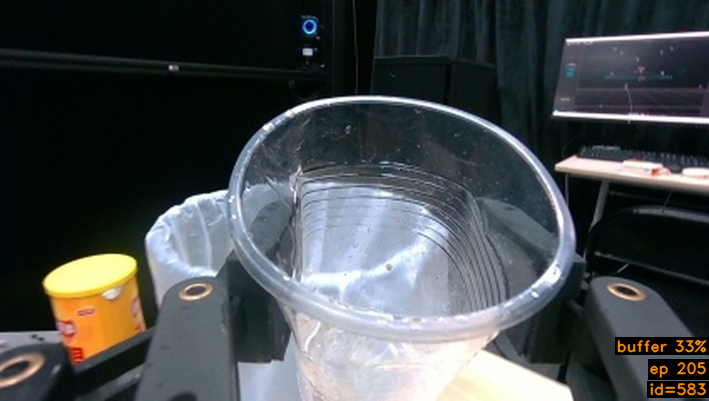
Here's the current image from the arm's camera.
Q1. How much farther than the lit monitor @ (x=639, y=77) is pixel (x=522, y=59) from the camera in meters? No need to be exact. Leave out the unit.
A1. 0.5

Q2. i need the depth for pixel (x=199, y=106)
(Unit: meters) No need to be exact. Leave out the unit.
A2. 1.2

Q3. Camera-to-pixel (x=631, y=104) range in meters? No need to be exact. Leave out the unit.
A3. 1.6

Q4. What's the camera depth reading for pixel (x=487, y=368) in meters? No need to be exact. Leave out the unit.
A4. 0.5

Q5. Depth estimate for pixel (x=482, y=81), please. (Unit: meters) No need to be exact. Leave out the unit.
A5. 1.9

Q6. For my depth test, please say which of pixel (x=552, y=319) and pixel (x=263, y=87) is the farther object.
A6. pixel (x=263, y=87)

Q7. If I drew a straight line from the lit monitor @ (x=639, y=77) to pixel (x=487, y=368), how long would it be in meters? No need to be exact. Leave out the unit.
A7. 1.6

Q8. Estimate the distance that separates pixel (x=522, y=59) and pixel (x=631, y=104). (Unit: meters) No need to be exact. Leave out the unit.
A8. 0.6

